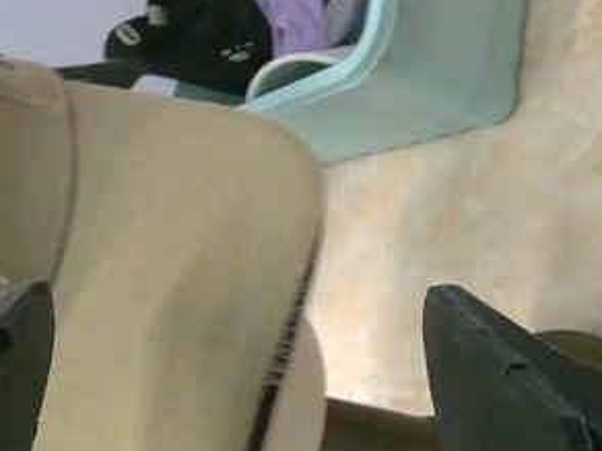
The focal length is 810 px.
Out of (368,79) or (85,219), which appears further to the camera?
(368,79)

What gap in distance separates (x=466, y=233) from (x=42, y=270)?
0.382m

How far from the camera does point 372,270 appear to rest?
633mm

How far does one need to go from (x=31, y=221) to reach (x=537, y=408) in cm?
17.3

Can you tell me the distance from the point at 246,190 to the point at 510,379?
0.142 meters

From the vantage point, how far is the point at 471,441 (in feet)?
0.394

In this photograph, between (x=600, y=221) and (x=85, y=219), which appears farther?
(x=600, y=221)

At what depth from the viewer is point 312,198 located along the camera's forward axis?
233mm

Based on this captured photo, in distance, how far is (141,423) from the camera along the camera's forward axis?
21.0 centimetres

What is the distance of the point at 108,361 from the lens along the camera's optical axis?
21.7 cm

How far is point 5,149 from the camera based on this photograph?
0.753ft

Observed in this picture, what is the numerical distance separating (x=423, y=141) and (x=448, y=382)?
19.59 inches

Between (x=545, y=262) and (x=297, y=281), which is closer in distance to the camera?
(x=297, y=281)

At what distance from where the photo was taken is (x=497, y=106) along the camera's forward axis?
1.788 ft

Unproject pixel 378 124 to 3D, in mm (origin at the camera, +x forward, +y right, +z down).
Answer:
(584, 55, -73)

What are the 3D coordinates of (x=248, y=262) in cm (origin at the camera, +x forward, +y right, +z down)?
(22.6, -1.5, 1.0)

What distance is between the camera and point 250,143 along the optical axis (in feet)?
0.792

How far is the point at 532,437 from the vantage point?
3.75 inches

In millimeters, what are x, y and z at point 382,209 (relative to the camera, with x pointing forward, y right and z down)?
(645, 64, -14)

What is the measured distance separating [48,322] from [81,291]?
8.1cm

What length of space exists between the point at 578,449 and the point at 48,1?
3.048 feet
